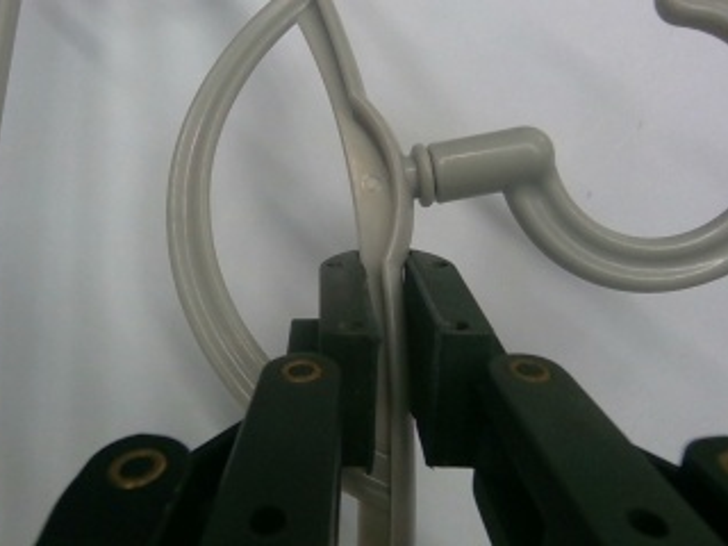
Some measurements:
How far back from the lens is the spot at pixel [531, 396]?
6.8 centimetres
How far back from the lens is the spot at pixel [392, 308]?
9.8 centimetres
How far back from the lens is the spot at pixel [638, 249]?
9.6 centimetres
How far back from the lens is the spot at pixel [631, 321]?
16.9 centimetres
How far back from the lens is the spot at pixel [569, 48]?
20.4 centimetres
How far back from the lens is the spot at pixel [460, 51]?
19.8 centimetres
